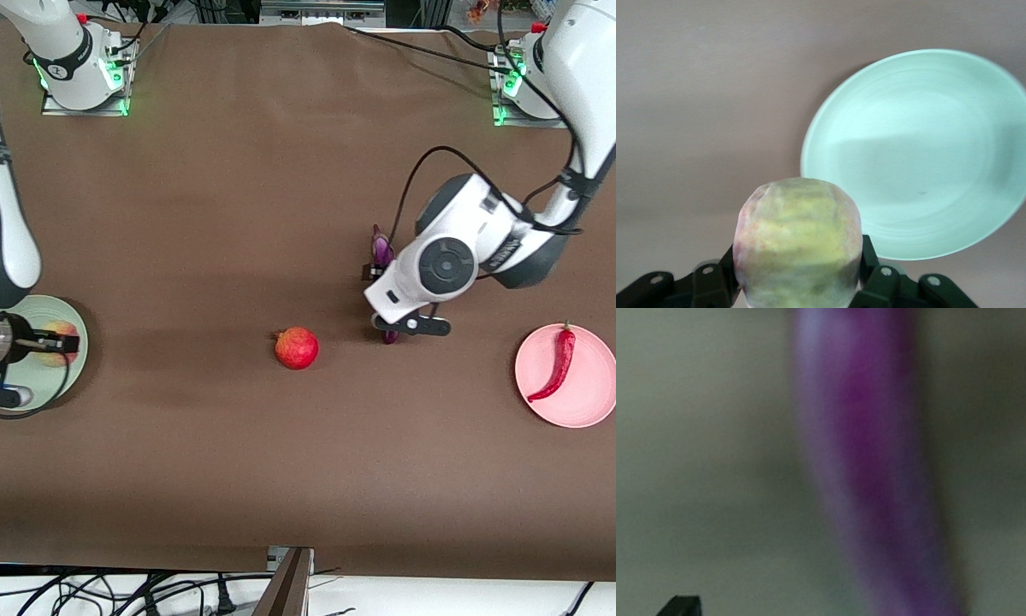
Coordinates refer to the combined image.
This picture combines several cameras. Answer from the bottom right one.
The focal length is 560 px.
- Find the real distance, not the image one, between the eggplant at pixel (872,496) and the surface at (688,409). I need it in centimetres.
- 7.6 centimetres
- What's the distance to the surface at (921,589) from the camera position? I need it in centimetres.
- 22.6 centimetres
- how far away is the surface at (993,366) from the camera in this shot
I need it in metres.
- 0.198 metres
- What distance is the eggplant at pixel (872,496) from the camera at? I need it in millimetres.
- 201 millimetres
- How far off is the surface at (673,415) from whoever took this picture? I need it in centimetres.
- 21.8 centimetres
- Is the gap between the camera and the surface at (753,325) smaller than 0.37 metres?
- Yes
